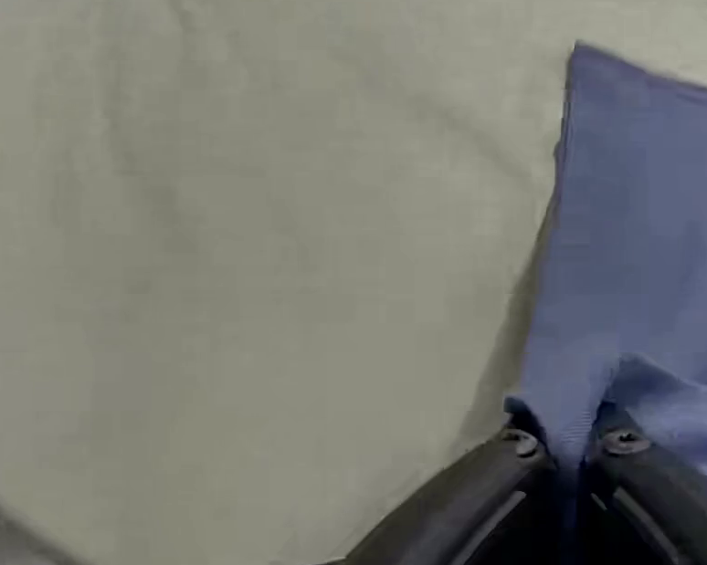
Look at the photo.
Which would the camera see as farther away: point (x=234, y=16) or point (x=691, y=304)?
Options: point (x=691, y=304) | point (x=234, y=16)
point (x=234, y=16)
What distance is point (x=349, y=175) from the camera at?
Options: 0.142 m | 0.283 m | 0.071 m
0.283 m
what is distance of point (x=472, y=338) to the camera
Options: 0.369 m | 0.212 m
0.212 m
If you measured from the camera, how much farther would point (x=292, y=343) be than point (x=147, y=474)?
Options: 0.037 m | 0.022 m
0.037 m
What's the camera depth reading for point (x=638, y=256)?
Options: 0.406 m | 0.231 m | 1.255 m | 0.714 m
0.231 m
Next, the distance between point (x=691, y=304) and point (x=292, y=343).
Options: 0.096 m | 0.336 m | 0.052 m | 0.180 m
0.180 m
